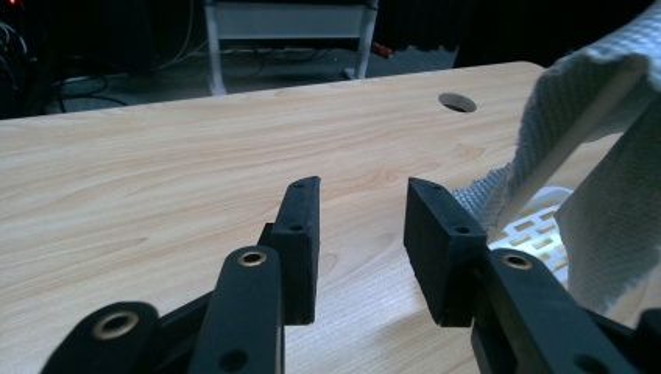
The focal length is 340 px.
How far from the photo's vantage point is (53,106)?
1.345m

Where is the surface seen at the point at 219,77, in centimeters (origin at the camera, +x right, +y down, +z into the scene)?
(-49.6, -49.0, 149.8)

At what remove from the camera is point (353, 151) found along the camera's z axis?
331 millimetres

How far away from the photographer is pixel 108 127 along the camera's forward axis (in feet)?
1.020

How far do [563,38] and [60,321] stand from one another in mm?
1475

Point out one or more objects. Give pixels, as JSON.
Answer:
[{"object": "cloth", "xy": [618, 197]}]

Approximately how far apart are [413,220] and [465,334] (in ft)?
0.497

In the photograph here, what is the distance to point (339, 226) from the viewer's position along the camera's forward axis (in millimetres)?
260

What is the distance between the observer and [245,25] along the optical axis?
1.441 m

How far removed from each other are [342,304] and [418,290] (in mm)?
54

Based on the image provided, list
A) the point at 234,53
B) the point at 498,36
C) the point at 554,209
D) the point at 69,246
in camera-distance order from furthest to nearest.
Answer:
1. the point at 234,53
2. the point at 498,36
3. the point at 554,209
4. the point at 69,246

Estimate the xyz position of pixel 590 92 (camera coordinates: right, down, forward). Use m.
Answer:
(0.068, -0.025, 0.088)

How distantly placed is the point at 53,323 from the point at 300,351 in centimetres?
13.6

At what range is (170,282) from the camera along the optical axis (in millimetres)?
210

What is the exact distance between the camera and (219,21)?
139.0cm

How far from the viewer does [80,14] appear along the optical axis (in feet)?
4.297

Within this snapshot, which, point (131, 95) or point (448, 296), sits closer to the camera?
point (448, 296)

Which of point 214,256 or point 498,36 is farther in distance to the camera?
point 498,36
